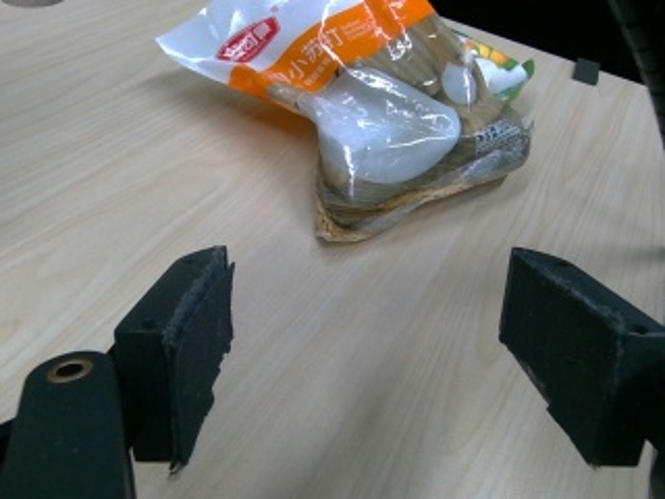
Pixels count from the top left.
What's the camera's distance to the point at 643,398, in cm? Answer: roughly 7.0 cm
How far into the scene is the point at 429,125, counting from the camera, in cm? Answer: roughly 23.9 cm
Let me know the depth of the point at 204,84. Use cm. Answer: roughly 31.5 cm
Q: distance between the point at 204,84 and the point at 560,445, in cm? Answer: roughly 29.8 cm
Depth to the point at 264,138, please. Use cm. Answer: roughly 28.2 cm
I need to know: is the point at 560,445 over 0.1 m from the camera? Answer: yes
